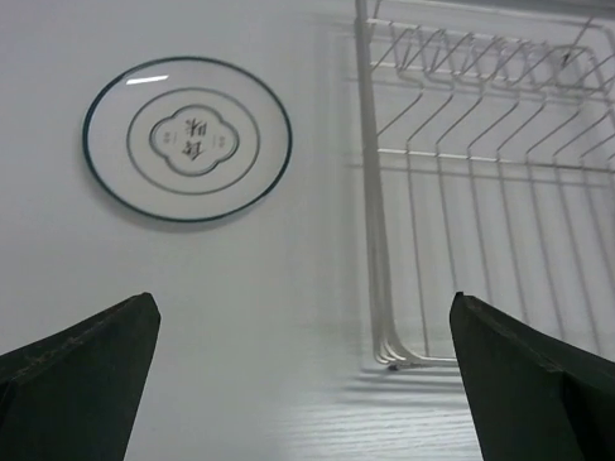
Question: At what distance from the camera does point [334, 284] appear?
A) 6.3 inches B) 16.2 inches C) 26.0 inches D) 10.1 inches
Answer: B

Question: Looking at this photo, what's the depth of point [500, 37]?
A) 11.4 inches B) 16.2 inches C) 23.0 inches
Answer: C

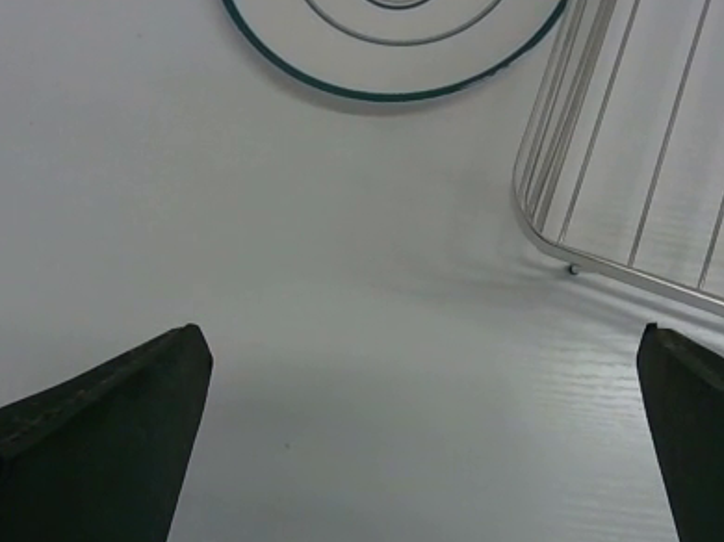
Question: At what distance from the camera does point [491, 323] appear?
A) 26.6 inches B) 18.2 inches C) 12.5 inches D) 8.5 inches
Answer: C

Question: Looking at this photo, what's the depth of point [296, 119]?
A) 3.4 inches B) 13.7 inches C) 27.7 inches D) 6.8 inches
Answer: B

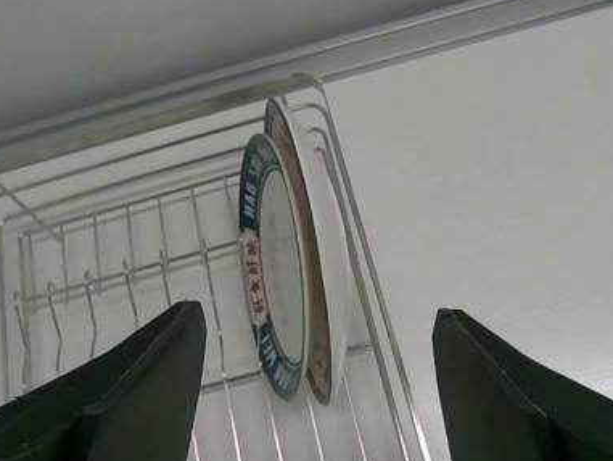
Question: At what distance from the camera does point [425, 344] appear?
A) 4.0 inches B) 19.3 inches C) 8.8 inches
Answer: B

Question: Looking at this photo, what's the depth of point [465, 323]?
A) 2.5 inches B) 5.1 inches C) 10.4 inches D) 21.0 inches
Answer: B

